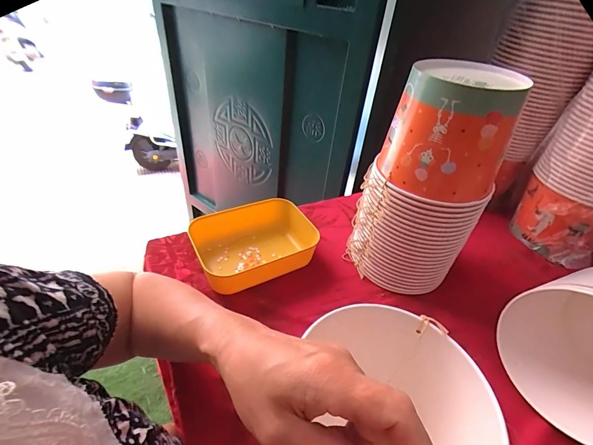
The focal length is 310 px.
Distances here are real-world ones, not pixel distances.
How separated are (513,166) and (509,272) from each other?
0.738 feet

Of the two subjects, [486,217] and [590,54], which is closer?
[590,54]

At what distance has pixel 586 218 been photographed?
515mm

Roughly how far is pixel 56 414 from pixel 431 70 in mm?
486

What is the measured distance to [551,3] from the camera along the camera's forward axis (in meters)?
0.493

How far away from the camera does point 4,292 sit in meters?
0.207

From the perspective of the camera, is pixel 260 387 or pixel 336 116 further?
pixel 336 116

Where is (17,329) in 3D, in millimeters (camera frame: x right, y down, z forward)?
(-184, 71, 202)

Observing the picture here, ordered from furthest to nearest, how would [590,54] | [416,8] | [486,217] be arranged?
[486,217], [416,8], [590,54]

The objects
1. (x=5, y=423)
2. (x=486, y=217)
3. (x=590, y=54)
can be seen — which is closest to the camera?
(x=5, y=423)

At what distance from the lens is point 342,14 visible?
59.1 cm

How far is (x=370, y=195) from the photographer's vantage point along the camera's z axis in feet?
1.500

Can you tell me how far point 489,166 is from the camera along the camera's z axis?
1.198 feet

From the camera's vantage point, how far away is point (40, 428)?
16.9 centimetres

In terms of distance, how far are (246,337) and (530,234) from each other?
63.2 cm

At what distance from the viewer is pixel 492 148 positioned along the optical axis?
350mm

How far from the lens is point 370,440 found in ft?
0.573

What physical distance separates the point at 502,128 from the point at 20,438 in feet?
1.537

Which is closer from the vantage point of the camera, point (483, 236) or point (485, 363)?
point (485, 363)

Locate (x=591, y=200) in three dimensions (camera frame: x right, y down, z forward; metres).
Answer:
(0.480, -0.036, 0.498)

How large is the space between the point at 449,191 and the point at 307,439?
322mm

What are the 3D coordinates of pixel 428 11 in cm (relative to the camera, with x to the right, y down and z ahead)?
(25.9, -41.4, 60.0)

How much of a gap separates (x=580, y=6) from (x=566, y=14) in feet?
0.055
